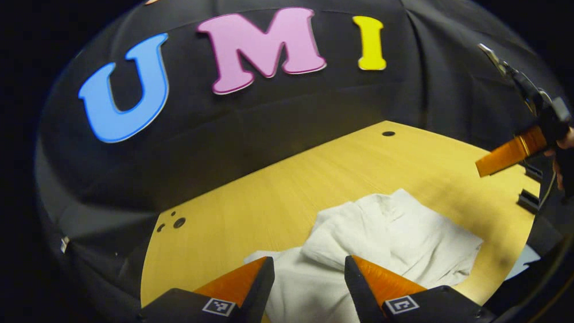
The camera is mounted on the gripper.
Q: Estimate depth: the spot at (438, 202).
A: 27.2 centimeters
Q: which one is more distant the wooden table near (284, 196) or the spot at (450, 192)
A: The wooden table near (284, 196)
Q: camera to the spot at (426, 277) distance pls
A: 14.4 centimeters
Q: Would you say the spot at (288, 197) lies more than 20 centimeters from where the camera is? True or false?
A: True
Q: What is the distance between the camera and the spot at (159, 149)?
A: 45.9 centimeters
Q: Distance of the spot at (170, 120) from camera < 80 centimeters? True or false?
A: True
